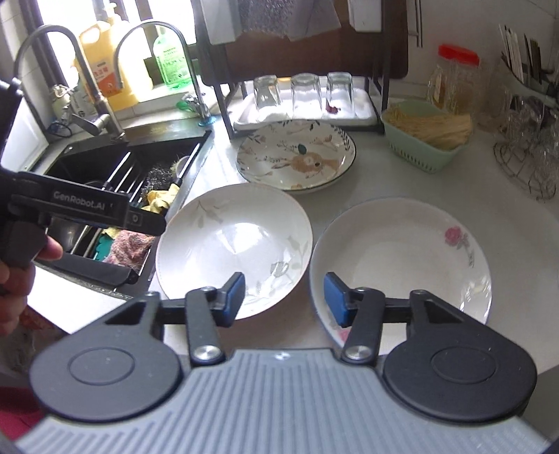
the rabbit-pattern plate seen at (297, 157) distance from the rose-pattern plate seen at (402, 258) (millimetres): 226
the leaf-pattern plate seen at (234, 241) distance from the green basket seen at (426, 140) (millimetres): 316
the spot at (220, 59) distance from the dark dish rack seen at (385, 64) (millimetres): 297
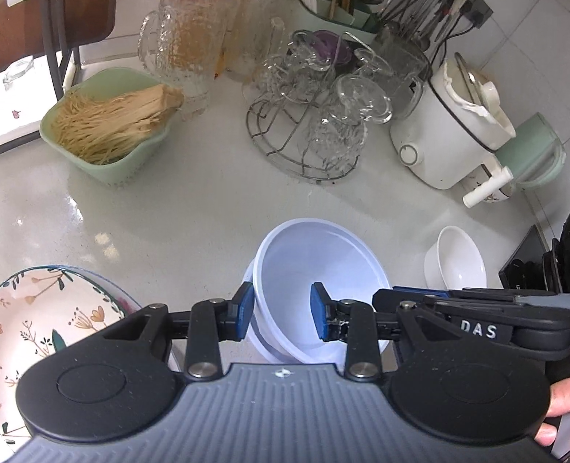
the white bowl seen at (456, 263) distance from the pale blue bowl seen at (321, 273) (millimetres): 269
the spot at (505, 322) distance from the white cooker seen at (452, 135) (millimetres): 334
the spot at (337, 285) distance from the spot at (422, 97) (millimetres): 336
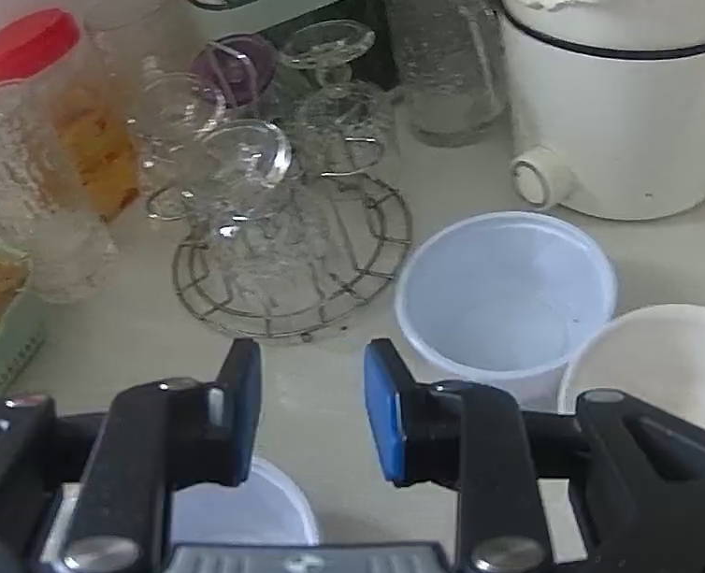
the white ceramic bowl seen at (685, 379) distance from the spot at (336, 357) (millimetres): 202
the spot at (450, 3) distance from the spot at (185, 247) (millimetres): 261
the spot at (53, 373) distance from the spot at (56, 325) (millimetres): 47
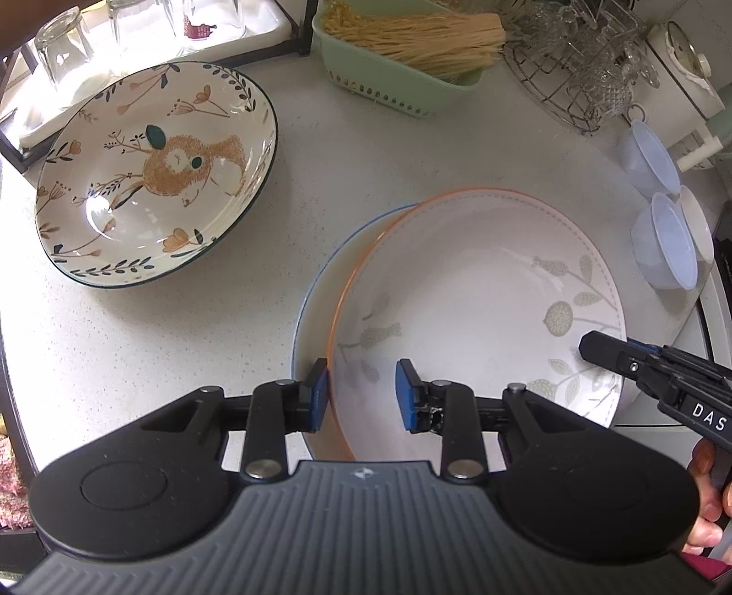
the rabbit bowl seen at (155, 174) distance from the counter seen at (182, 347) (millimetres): 121
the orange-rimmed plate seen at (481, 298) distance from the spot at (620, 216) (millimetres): 270
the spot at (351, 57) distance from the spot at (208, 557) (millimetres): 263
